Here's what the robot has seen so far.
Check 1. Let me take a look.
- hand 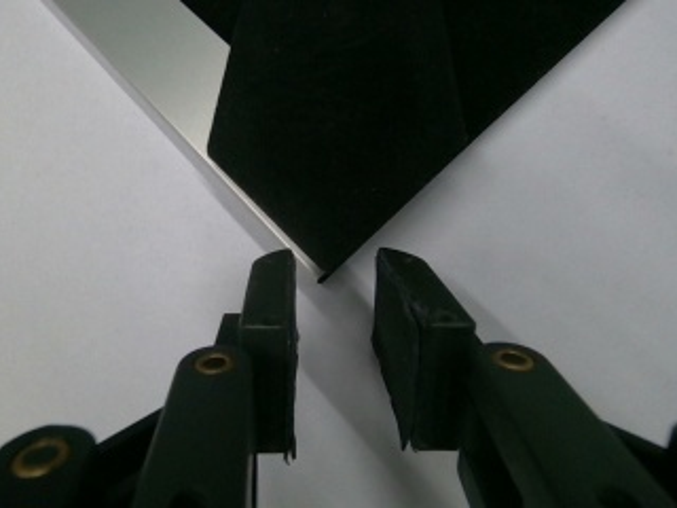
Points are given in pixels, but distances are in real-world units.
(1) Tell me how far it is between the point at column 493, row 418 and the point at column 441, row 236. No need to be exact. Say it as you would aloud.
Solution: Six centimetres.
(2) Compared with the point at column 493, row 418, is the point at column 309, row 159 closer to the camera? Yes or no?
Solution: No.
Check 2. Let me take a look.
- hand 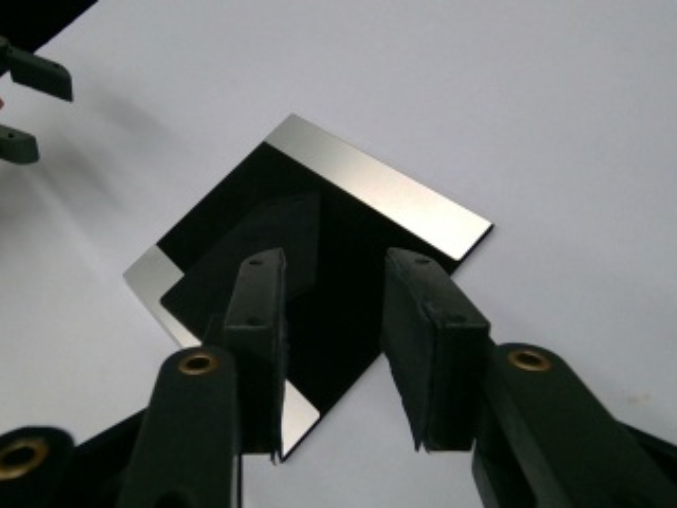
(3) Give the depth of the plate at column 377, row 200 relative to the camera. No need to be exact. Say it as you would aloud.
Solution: Twenty-seven centimetres.
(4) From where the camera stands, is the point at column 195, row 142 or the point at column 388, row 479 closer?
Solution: The point at column 388, row 479.
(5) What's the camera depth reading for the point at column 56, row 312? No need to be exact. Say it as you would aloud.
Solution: Twenty-eight centimetres.
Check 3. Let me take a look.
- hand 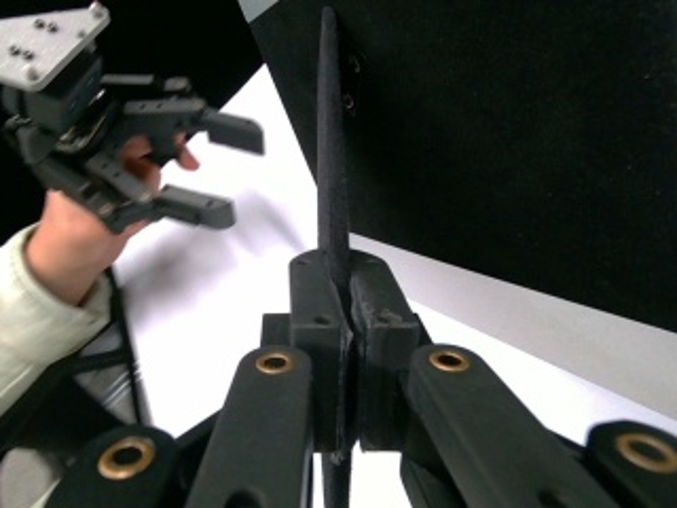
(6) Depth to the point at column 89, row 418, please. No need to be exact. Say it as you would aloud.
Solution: Forty-five centimetres.
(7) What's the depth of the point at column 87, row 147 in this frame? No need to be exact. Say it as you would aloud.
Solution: Twenty-five centimetres.
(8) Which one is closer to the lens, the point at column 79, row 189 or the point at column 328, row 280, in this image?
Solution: The point at column 328, row 280.
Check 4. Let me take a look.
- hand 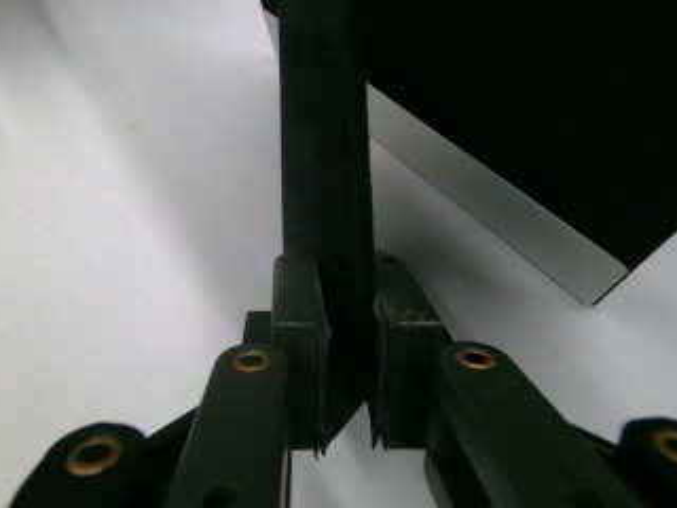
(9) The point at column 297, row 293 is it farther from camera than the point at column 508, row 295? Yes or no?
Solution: No.
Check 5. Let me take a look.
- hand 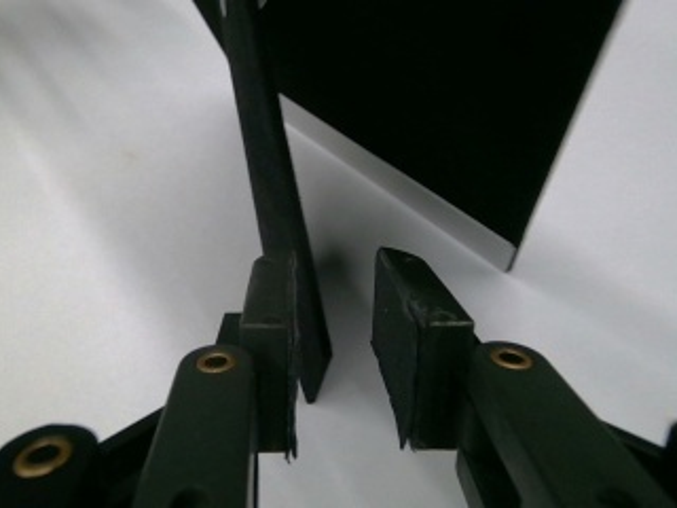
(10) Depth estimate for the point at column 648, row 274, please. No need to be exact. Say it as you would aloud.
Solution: Eighteen centimetres.
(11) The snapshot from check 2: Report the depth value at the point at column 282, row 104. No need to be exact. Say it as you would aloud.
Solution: Thirty-three centimetres.
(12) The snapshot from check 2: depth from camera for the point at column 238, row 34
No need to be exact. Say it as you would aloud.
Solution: Thirty-eight centimetres.
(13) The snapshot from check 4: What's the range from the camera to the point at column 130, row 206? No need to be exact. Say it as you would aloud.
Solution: Seventeen centimetres.
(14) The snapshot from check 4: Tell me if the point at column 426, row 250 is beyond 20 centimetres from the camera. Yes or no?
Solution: No.
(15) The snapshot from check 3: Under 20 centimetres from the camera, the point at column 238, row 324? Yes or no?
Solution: No.
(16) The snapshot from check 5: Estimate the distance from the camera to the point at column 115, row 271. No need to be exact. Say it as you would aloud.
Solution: Nineteen centimetres.
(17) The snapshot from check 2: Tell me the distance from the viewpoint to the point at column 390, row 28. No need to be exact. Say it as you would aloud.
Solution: Thirty-four centimetres.
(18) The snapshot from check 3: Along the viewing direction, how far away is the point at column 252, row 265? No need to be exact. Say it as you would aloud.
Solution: Thirty-three centimetres.
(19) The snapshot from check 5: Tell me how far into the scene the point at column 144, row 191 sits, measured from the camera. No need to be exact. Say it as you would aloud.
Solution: Twenty-one centimetres.
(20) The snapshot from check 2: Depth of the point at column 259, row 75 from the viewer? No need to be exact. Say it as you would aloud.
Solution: Thirty-five centimetres.
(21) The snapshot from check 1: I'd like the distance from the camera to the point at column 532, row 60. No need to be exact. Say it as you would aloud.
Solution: Thirteen centimetres.
